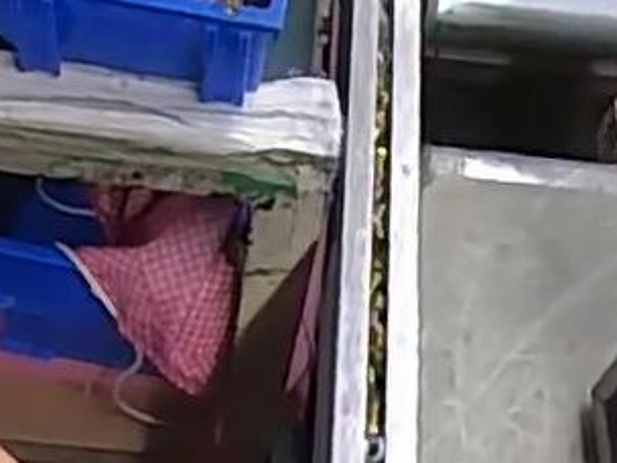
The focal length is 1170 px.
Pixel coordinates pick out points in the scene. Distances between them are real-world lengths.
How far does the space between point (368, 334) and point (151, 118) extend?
0.506 ft

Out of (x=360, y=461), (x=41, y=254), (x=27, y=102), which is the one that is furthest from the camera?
(x=41, y=254)

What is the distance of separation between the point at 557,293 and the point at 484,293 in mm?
38

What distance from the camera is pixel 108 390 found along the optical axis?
34.96 inches

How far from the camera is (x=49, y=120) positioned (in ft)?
1.92

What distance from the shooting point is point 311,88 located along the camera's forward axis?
0.61 metres

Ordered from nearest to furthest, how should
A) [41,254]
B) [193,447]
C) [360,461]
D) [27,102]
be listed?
1. [360,461]
2. [27,102]
3. [41,254]
4. [193,447]

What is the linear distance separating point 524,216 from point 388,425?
0.469ft

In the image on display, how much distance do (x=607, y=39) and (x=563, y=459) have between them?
1.057ft

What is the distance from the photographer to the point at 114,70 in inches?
24.07

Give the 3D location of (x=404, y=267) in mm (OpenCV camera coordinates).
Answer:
(48, 18, 601)

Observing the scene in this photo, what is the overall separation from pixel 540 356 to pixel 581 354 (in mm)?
21

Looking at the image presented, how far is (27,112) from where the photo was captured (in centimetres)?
58.5

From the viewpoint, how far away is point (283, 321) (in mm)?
831

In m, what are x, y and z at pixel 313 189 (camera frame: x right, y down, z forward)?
(0.002, -0.021, 0.604)

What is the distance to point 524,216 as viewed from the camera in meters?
0.62

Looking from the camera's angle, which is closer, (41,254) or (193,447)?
(41,254)

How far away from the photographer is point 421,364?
562 millimetres

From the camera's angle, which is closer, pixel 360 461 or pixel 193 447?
pixel 360 461

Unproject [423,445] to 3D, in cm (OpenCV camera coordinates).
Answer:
(5.2, 9.8, 54.1)

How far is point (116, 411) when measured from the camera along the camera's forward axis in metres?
0.88

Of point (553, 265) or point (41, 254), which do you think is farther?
point (41, 254)

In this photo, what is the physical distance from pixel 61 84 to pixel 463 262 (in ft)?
0.74
